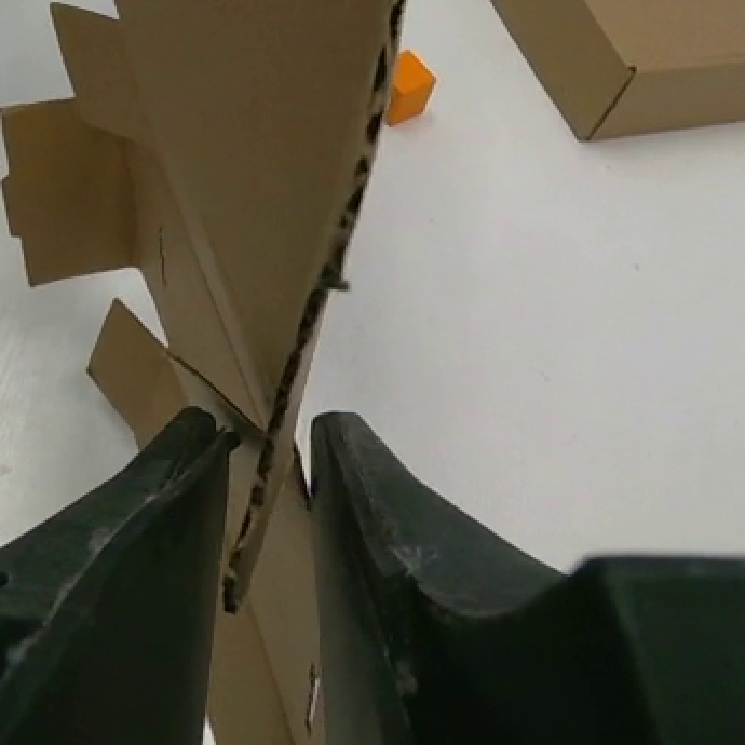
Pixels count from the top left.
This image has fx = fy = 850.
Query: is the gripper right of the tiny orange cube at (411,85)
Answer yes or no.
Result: no
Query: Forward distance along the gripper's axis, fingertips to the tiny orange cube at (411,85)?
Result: 352 mm
